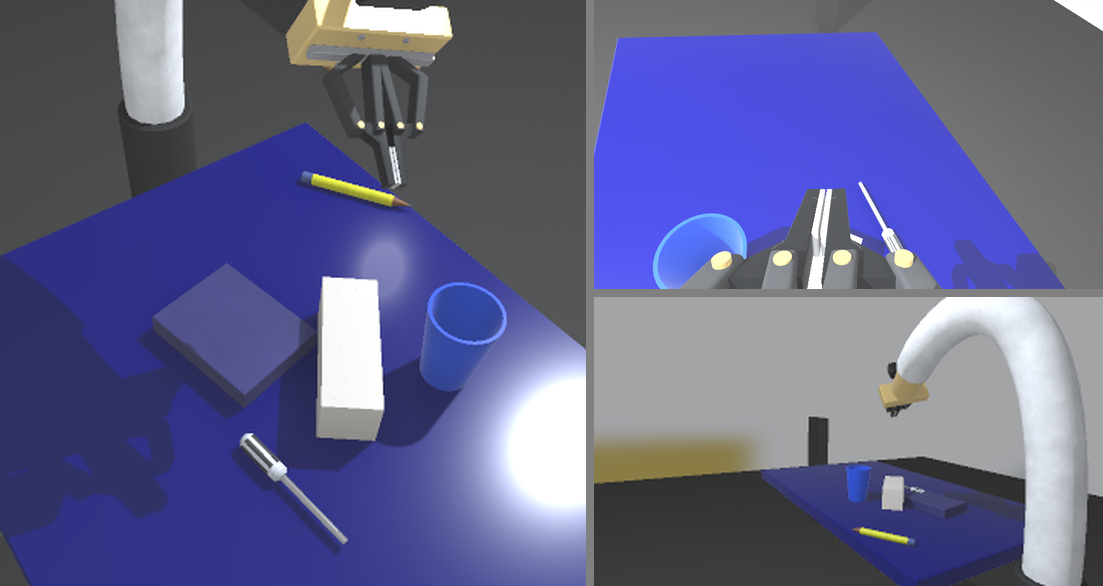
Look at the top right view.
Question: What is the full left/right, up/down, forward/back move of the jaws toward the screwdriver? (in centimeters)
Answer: right by 5.3cm, down by 15.4cm, forward by 17.8cm

